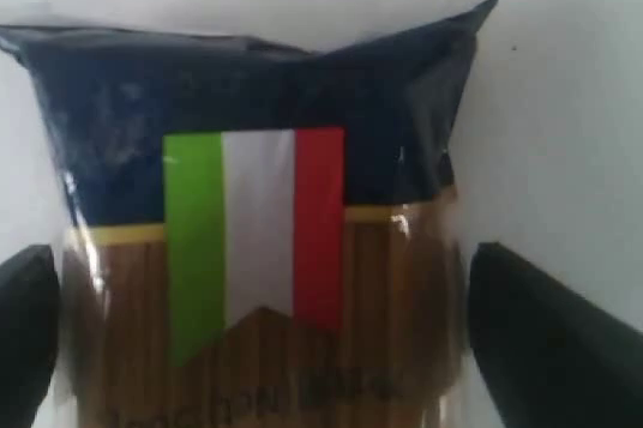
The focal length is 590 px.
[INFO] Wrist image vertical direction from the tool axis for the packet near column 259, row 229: up
